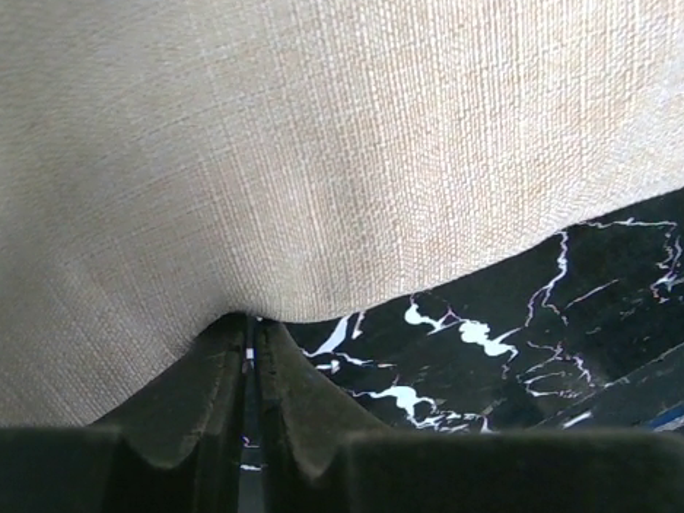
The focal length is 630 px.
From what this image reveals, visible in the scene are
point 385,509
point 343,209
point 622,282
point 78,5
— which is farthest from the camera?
point 622,282

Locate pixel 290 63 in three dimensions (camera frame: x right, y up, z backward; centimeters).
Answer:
(-0.9, 3.2, -10.5)

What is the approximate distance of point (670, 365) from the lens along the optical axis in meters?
0.26

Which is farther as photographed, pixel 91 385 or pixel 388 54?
pixel 91 385

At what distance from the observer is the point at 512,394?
237 mm

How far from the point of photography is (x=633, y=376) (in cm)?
26.2

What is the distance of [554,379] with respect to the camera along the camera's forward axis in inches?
9.44

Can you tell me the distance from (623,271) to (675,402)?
135 mm

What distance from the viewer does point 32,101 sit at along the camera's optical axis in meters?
0.09

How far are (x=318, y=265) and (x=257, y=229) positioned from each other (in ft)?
0.07

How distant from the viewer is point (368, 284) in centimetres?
15.5

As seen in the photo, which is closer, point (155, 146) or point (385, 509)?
point (385, 509)

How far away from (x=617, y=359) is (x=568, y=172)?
0.12 meters

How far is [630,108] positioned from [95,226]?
0.12m

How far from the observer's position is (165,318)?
0.454 feet

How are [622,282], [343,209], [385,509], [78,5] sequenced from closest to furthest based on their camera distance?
[385,509] → [78,5] → [343,209] → [622,282]

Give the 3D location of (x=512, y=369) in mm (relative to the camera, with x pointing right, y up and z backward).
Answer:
(56, -38, -222)

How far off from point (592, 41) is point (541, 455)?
113 mm

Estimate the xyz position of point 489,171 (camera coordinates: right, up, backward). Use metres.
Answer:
(0.032, 0.019, -0.143)

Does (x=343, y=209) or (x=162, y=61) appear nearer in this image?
(x=162, y=61)

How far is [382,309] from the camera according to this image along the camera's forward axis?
6.78 inches

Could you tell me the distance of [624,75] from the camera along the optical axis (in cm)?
13.8

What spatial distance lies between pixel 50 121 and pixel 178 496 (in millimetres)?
69
